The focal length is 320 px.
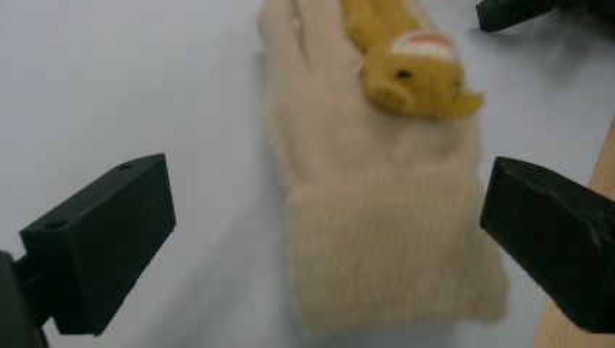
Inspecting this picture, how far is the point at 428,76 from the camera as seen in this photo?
13.9 centimetres

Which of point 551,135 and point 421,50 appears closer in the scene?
point 421,50

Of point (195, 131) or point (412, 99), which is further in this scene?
point (195, 131)

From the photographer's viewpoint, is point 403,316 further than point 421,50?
No

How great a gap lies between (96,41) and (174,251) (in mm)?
128

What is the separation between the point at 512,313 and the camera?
0.478ft

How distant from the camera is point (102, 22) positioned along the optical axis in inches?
7.04

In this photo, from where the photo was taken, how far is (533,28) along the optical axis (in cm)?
24.0

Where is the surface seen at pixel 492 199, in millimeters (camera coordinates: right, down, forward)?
(46, 6, 79)

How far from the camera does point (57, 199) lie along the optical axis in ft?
0.448

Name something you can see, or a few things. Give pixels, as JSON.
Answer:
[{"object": "cuff", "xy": [392, 247]}]

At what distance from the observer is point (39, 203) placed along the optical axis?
135 mm

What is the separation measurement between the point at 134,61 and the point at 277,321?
6.04 inches

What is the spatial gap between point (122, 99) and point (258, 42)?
8.2cm

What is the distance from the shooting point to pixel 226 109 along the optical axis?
16.8cm

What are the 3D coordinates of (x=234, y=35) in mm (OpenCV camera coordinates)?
(-44, -84, 189)

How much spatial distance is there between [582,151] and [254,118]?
20.4 cm

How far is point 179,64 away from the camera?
0.573ft
